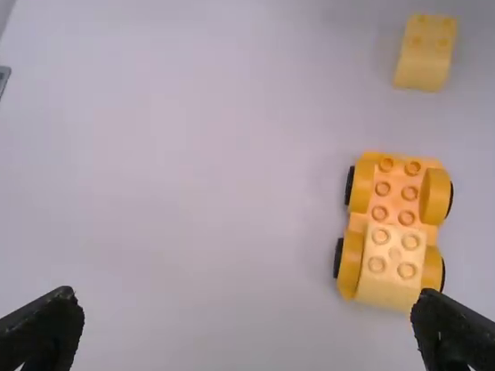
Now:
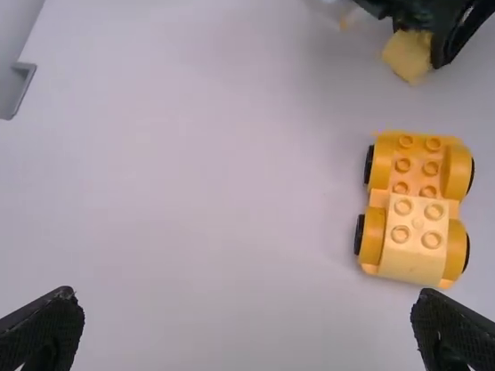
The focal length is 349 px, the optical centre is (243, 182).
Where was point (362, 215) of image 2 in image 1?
[341, 239]
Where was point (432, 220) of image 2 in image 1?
[408, 250]
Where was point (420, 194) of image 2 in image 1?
[399, 219]
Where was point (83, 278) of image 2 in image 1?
hidden
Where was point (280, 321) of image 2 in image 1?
[259, 342]
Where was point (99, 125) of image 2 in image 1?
[77, 135]
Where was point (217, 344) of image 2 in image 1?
[196, 364]
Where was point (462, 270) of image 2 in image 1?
hidden
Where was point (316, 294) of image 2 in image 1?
[294, 316]
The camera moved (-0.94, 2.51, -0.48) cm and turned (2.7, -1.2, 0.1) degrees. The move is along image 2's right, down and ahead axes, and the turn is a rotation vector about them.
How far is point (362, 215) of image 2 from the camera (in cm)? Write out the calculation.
Same point in image 1: (341, 239)
Lens distortion: small
Without the rotation = (341, 239) rotated by (-2.7, 1.2, -0.1) degrees = (350, 256)
Shift in y = 256 - 215 = 41 px
Pixels from centre = 256 - 182 = 74 px
Depth = (focal length · move down - pixels from centre · move ahead) / shift = (349 · 2.51 - 74 · (-0.48)) / 41 = (875.99 - (-35.52)) / 41 = 911.51 / 41 = 22.2 cm
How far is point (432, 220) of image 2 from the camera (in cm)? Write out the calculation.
Same point in image 1: (408, 250)
Lens distortion: small
Without the rotation = (408, 250) rotated by (-2.7, 1.2, -0.1) degrees = (419, 268)
Shift in y = 268 - 220 = 48 px
Pixels from centre = 268 - 182 = 86 px
Depth = (focal length · move down - pixels from centre · move ahead) / shift = (349 · 2.51 - 86 · (-0.48)) / 48 = (875.99 - (-41.28)) / 48 = 917.27 / 48 = 19.1 cm
